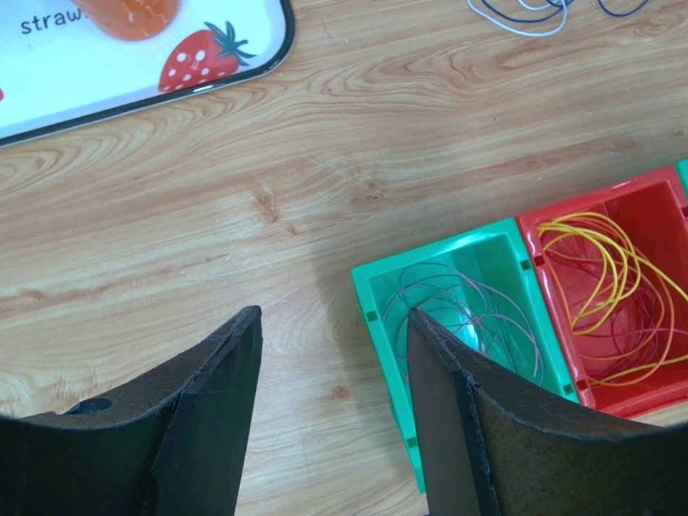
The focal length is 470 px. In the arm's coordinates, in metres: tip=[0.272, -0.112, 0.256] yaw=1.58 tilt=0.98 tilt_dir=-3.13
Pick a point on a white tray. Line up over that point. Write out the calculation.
White tray: pixel (86, 64)
Spot straight below the gripper: (335, 316)
Error right in the picture ≈ -0.221 m
Error up in the picture ≈ 0.215 m
Picture right, in the arm's axes = (cos(yaw), sin(yaw)) = (cos(1.58), sin(1.58)) = (-0.009, 1.000)
Picture up, in the arm's axes = (-sin(yaw), cos(yaw)) = (-1.000, -0.009)
Move = error right * picture right + error up * picture up = -0.221 * (-0.009, 1.000) + 0.215 * (-1.000, -0.009) = (-0.213, -0.223) m
Goal = tip + move = (0.272, -0.112) + (-0.213, -0.223) = (0.059, -0.335) m
Length of the move = sqrt((-0.213)^2 + (-0.223)^2) = 0.308 m
Already lined up (within 0.02 m)? 0.308 >= 0.02, so no
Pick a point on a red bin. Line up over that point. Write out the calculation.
Red bin: pixel (646, 194)
Spot straight below the gripper: (335, 316)
Error right in the picture ≈ 0.231 m
Error up in the picture ≈ 0.094 m
Picture right, in the arm's axes = (cos(yaw), sin(yaw)) = (cos(1.58), sin(1.58)) = (-0.009, 1.000)
Picture up, in the arm's axes = (-sin(yaw), cos(yaw)) = (-1.000, -0.009)
Move = error right * picture right + error up * picture up = 0.231 * (-0.009, 1.000) + 0.094 * (-1.000, -0.009) = (-0.096, 0.230) m
Goal = tip + move = (0.272, -0.112) + (-0.096, 0.230) = (0.176, 0.118) m
Length of the move = sqrt((-0.096)^2 + 0.230^2) = 0.249 m
Already lined up (within 0.02 m)? 0.249 >= 0.02, so no
